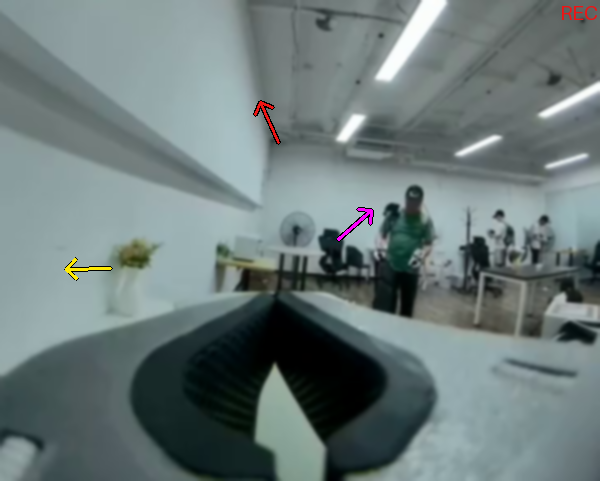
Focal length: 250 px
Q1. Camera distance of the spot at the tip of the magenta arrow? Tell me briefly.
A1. Approximately 5.38 m.

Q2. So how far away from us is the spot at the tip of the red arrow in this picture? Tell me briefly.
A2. Somewhere near 3.06 m.

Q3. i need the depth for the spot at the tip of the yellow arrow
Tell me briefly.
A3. About 0.60 m from the camera.

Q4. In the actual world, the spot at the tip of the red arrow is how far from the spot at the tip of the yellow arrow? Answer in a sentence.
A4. The distance is about 3.21 m.

